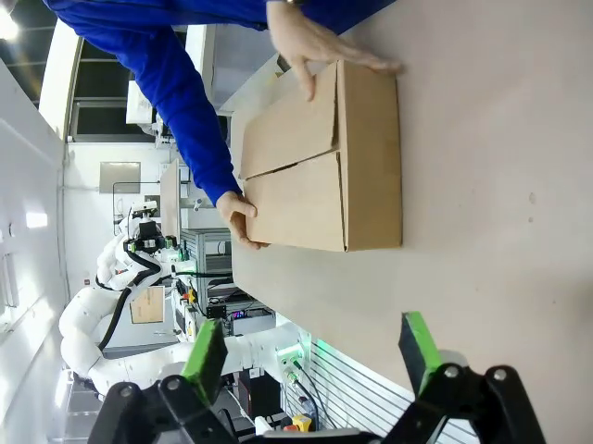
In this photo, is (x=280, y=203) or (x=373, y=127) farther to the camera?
(x=280, y=203)

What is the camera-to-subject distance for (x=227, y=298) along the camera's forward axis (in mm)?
2720

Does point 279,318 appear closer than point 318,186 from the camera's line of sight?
No

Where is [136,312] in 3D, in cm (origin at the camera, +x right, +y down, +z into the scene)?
(-203.1, 102.8, 382.3)

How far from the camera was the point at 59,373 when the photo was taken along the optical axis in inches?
145.64

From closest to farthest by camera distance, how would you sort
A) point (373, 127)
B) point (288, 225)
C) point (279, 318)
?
point (373, 127) < point (288, 225) < point (279, 318)

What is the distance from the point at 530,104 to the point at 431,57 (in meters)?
0.159

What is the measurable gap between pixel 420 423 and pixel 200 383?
0.072 metres

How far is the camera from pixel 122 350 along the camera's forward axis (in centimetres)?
524.6

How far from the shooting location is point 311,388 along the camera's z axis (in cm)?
96.0

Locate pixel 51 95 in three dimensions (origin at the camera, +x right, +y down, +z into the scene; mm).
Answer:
(-4089, -2256, 4167)

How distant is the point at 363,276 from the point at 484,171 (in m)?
0.265

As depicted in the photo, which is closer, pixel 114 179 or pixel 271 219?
pixel 271 219

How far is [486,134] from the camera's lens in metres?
0.325

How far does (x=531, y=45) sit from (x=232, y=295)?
278.4 cm

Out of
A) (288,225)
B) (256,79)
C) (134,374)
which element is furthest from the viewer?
(256,79)

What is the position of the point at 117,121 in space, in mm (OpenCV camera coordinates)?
(-3094, -1885, 4973)

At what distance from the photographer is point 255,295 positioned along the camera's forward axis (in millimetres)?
957

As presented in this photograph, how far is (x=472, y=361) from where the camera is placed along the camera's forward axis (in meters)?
0.350

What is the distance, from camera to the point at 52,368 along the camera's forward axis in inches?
136.43

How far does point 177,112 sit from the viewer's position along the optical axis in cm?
66.3

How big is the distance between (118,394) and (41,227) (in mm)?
4886

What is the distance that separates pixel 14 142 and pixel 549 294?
4098 millimetres
